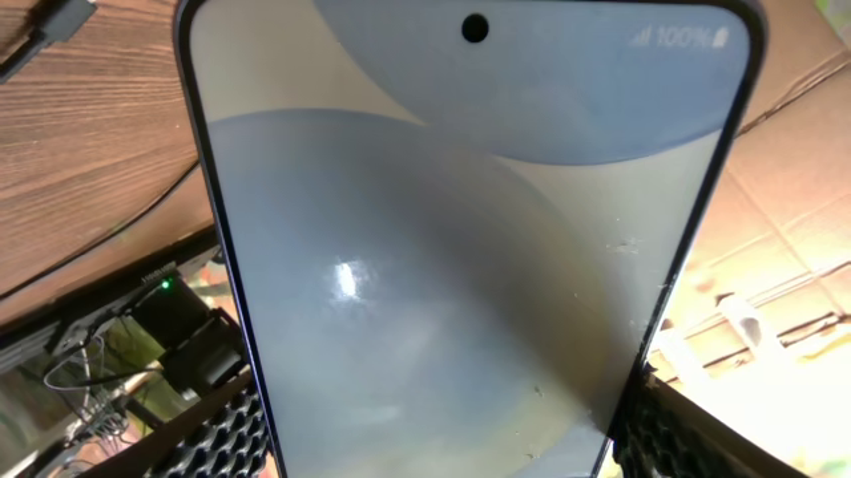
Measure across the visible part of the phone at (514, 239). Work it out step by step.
Physical size ~ 7.6 cm
Opposite edges: (221, 239), (690, 239)
Size in pixels = 690 - 221 = 469 px
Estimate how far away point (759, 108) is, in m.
0.73
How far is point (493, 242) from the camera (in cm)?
7.0
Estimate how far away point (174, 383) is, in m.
0.43
